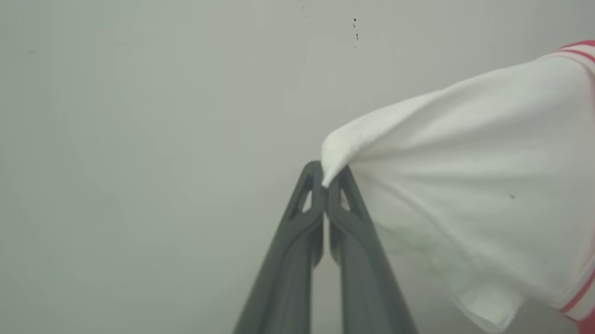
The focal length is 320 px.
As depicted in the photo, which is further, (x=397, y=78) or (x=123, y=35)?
(x=397, y=78)

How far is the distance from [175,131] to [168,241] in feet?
0.604

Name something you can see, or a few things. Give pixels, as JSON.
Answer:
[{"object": "garment", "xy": [493, 183]}]

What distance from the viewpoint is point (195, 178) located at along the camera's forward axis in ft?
1.732

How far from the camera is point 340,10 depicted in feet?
1.674

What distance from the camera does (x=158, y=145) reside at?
0.508 metres

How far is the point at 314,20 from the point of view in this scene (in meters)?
0.513

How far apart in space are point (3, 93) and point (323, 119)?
45.5 centimetres

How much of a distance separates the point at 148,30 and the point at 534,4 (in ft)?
2.163

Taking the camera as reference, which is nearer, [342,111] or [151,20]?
[151,20]

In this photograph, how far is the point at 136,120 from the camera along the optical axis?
1.621 ft

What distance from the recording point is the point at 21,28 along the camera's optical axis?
0.450m

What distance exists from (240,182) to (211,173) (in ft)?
0.156

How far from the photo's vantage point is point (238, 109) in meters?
0.516

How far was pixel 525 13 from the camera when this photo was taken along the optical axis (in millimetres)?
514

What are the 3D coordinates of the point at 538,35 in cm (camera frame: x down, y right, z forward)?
(-24.5, 44.9, 52.2)

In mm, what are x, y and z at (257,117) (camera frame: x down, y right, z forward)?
(-80, -64, 523)
